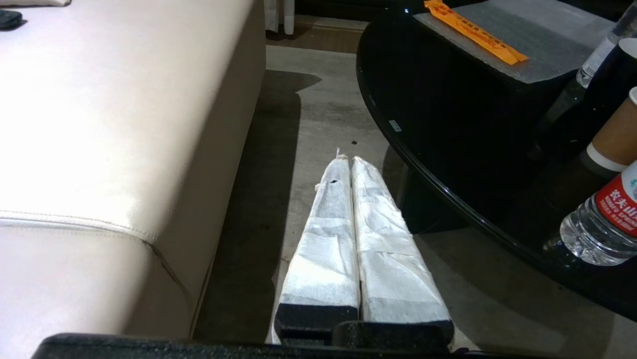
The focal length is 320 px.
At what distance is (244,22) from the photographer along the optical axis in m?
0.689

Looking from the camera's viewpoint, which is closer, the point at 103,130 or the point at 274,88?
the point at 103,130

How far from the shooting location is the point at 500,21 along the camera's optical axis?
30.00 inches

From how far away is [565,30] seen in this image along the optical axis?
2.508 ft

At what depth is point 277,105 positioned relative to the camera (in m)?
1.197

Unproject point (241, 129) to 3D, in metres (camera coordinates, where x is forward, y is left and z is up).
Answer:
(0.741, 0.177, 0.125)

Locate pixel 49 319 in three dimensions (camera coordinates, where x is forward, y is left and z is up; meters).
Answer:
(0.288, 0.241, -0.120)

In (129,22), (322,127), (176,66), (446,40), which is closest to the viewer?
(176,66)

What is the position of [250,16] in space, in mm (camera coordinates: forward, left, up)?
(734, 157, 383)

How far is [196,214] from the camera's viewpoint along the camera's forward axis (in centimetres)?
48.1

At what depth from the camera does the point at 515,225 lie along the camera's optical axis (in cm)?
38.2

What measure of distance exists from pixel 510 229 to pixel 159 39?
631 millimetres

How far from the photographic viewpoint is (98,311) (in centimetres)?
29.8

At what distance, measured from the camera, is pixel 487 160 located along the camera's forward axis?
453 mm

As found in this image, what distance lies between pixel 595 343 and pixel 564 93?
1.797ft

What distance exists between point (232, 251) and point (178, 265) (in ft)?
1.263

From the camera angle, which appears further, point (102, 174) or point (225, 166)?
point (225, 166)

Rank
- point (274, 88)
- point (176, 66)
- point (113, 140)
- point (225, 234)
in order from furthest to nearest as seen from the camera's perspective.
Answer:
point (274, 88) → point (225, 234) → point (176, 66) → point (113, 140)

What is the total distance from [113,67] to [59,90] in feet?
0.276

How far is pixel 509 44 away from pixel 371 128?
0.527 metres

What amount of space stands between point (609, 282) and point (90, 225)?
56.0 centimetres

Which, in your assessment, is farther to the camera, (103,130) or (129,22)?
(129,22)

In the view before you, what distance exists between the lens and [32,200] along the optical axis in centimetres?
36.1
